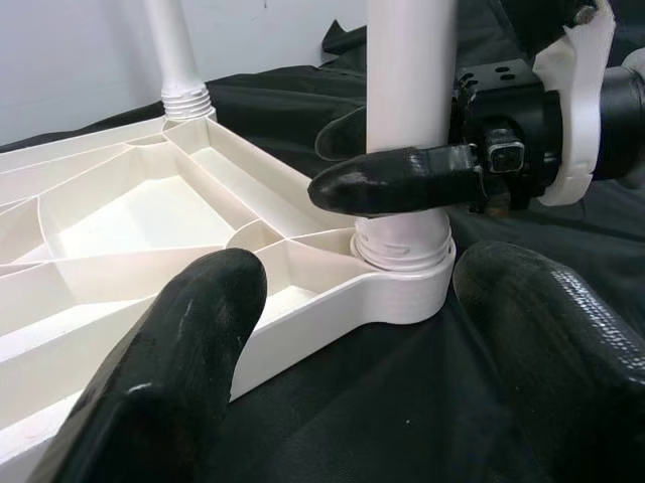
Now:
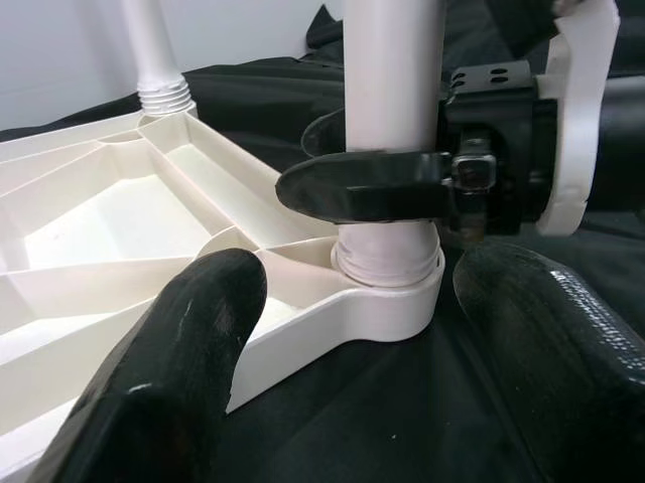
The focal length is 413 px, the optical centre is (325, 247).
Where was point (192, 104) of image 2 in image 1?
[212, 109]
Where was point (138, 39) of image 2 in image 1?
[164, 48]
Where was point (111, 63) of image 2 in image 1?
[135, 72]
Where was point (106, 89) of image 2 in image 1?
[129, 96]
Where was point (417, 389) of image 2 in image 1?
[429, 370]
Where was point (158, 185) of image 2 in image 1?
[182, 185]
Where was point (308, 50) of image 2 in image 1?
[327, 59]
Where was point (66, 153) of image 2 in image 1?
[96, 155]
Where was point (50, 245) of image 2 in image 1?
[84, 239]
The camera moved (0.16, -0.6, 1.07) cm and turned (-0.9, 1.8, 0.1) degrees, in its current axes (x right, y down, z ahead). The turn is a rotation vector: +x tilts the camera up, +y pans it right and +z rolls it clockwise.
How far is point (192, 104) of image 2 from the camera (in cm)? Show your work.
Match in image 1: (212, 109)
Lens distortion: small
Without the rotation = (212, 109) rotated by (0.9, -1.8, -0.1) degrees = (197, 101)
Shift in x = 197 - 192 = 5 px, too small to triangulate
Estimated depth ≈ 32.2 cm
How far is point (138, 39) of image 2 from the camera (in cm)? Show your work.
Match in image 1: (164, 48)
Lens distortion: small
Without the rotation = (164, 48) rotated by (0.9, -1.8, -0.1) degrees = (147, 38)
Shift in x = 147 - 138 = 9 px, too small to triangulate
Estimated depth ≈ 27.5 cm
